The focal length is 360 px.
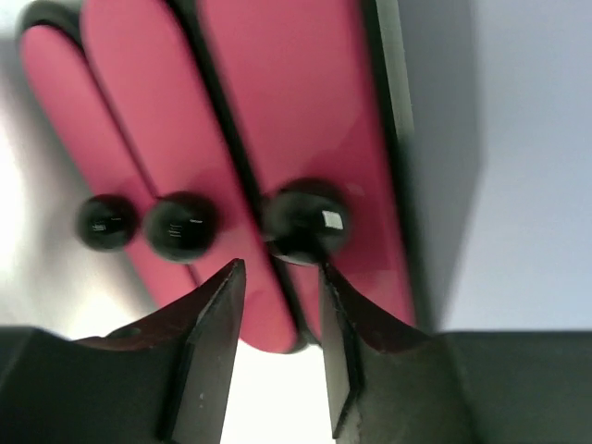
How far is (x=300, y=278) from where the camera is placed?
6.72 inches

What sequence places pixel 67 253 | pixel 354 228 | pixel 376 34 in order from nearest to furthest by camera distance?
pixel 376 34 → pixel 354 228 → pixel 67 253

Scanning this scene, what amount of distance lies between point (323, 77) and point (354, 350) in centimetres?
8.7

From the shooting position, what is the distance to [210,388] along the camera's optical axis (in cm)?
9.1

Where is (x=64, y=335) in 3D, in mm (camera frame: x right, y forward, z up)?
(-129, 199, -60)

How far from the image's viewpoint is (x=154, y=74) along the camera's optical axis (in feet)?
0.458

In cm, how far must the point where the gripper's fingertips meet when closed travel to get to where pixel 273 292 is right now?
3.5

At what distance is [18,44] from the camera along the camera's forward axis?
176 millimetres

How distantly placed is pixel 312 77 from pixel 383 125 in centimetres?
2.9

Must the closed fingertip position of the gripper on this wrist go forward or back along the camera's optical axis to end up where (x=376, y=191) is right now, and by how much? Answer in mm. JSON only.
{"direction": "back", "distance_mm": 20}

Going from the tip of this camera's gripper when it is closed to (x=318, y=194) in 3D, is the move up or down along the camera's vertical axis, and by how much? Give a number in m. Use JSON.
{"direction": "up", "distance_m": 0.028}

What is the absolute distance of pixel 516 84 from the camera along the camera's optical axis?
21.7 centimetres

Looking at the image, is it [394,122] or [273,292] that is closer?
[394,122]

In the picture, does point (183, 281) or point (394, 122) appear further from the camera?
point (183, 281)

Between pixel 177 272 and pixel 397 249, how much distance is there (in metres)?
0.124

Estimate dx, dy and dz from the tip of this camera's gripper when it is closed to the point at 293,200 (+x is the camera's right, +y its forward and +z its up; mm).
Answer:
(5, -23, 26)

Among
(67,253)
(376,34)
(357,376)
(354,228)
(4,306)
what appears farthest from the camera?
(67,253)

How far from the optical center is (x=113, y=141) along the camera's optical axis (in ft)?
0.560

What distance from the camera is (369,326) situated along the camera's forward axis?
0.082 meters

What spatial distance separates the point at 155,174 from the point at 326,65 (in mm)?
94

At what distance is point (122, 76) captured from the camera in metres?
0.145

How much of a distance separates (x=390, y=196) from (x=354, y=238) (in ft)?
0.071

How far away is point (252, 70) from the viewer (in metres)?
0.123

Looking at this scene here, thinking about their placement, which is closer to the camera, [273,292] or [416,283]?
[416,283]

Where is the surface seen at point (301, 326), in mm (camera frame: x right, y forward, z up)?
(3, 192, -52)

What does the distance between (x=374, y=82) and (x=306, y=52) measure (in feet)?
0.077

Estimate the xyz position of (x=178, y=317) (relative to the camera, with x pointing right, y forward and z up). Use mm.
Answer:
(-28, 86, -22)
